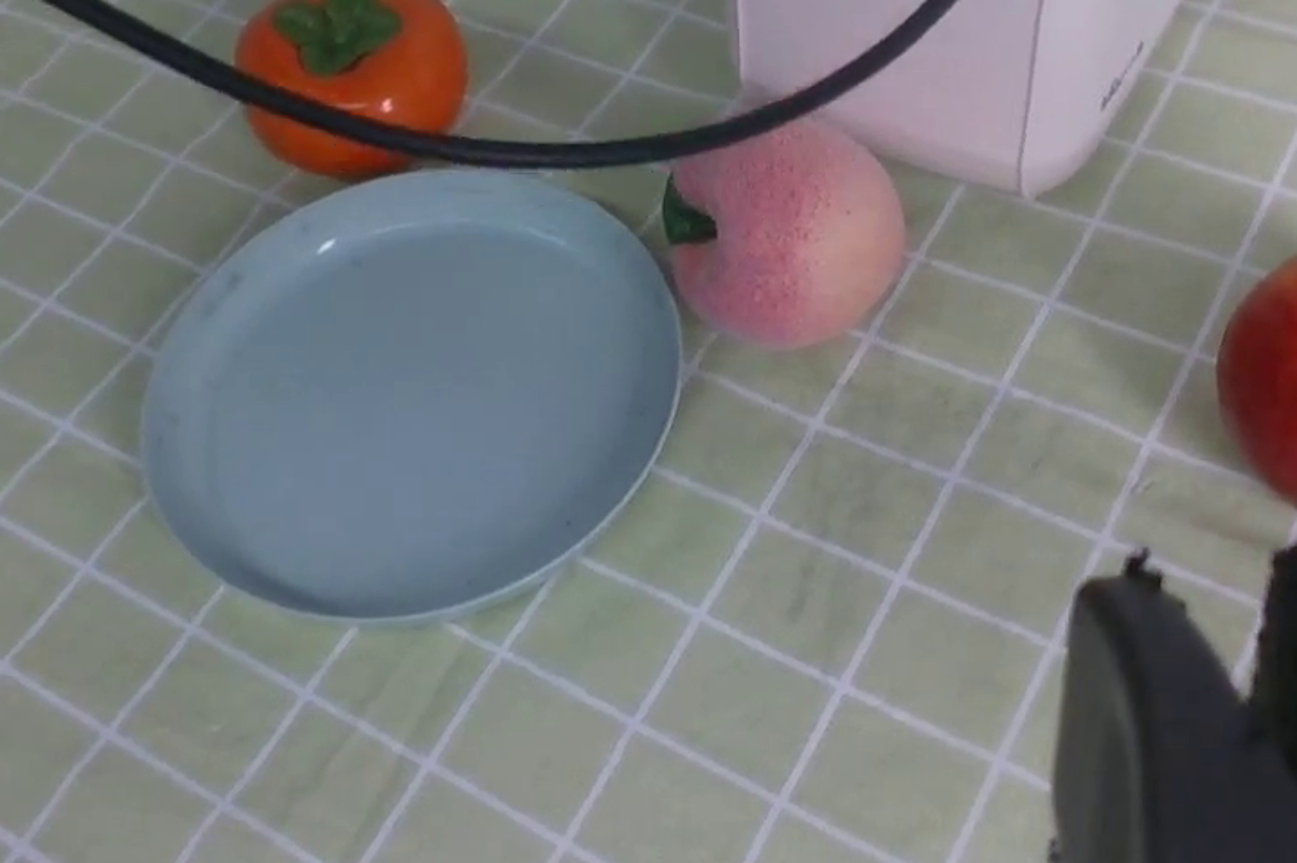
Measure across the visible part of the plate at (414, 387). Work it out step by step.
True span ≈ 18.6 cm
Opposite edges: (146, 396), (677, 396)
Span in the image = 677 - 146 = 531 px
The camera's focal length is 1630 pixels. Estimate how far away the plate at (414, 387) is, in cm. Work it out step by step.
Distance = focal length · true span / span in the image = 1630 · 18.6 / 531 = 57.1 cm
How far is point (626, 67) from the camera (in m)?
0.665
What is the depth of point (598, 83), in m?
0.661
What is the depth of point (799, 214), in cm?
50.9
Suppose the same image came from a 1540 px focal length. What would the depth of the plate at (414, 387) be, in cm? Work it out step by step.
Distance = focal length · true span / span in the image = 1540 · 18.6 / 531 = 53.9 cm
